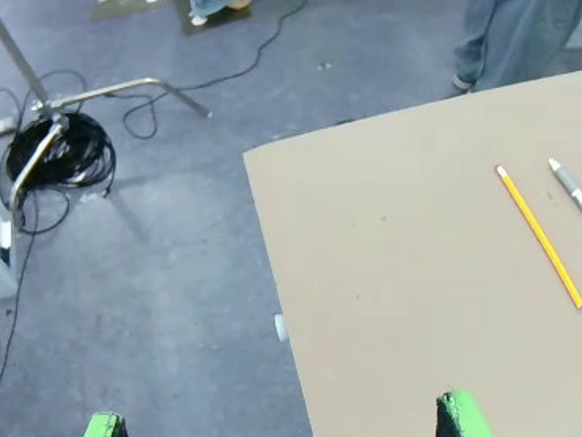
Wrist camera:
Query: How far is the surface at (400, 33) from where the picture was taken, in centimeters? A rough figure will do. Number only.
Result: 207
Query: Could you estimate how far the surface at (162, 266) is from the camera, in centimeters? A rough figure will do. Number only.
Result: 166
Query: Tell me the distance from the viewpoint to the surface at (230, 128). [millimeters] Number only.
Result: 1920
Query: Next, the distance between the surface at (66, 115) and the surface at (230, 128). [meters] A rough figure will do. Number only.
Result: 0.65
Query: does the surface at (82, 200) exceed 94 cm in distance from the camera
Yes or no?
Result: Yes.
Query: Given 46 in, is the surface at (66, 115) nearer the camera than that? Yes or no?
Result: No.
